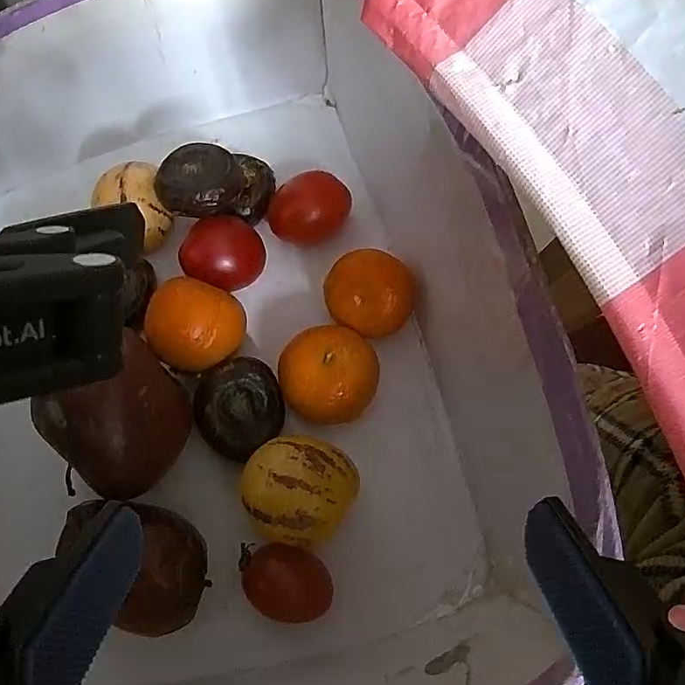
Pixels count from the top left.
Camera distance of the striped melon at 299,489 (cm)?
Somewhere near 20.5 cm.

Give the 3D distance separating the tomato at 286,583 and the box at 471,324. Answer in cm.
Approximately 12.5 cm.

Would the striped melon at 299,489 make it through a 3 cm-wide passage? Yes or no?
No.

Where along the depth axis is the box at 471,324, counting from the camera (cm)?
About 19.4 cm from the camera.

